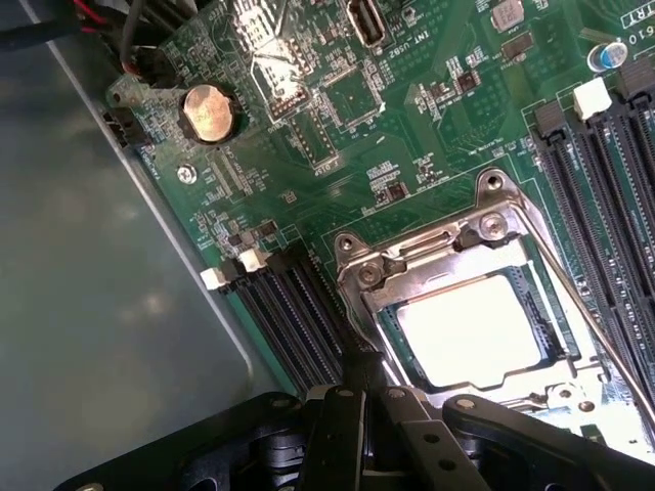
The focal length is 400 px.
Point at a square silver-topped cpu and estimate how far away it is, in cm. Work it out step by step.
Location: (472, 332)
Endpoints: (418, 360), (524, 312)
Span in the image = √((524 − 418)² + (360 − 312)²) = 116 px
Real span ≈ 4.2 cm
Distance = focal length × real span / span in the image = 400 × 4.2 / 116 = 14.5 cm
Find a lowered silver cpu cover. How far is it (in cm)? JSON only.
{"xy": [410, 268], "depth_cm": 14.3}
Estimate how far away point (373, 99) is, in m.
0.132
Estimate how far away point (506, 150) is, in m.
0.127
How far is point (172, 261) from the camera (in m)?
0.164
